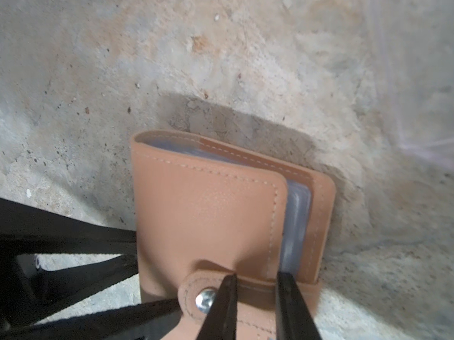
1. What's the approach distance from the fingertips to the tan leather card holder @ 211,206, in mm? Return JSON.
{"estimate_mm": 21}
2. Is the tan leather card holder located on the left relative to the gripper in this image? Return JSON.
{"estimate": true}
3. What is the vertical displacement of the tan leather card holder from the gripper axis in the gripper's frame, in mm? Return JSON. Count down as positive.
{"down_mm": -19}
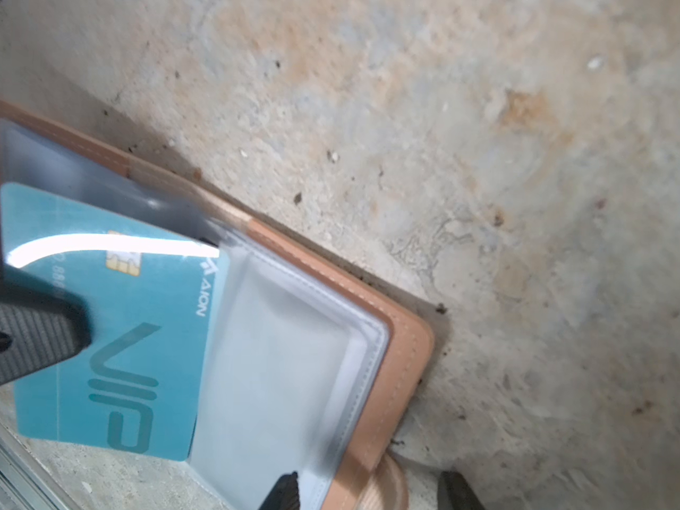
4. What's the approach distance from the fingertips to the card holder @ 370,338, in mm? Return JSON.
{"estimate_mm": 16}
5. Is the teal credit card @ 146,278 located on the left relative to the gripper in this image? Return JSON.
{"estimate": true}
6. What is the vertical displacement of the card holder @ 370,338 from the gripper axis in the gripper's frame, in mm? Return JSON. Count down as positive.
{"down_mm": -36}
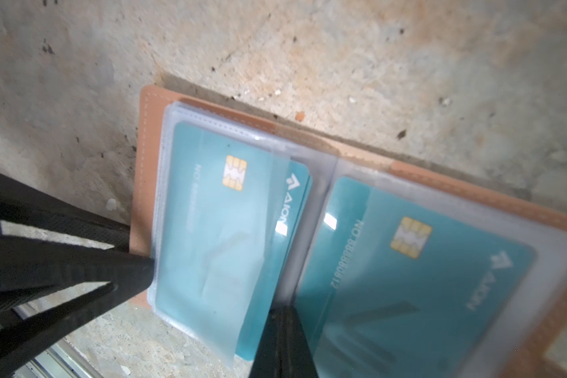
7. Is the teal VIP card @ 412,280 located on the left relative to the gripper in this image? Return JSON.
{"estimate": false}
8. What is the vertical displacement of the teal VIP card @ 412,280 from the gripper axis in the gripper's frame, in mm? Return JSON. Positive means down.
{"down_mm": -31}
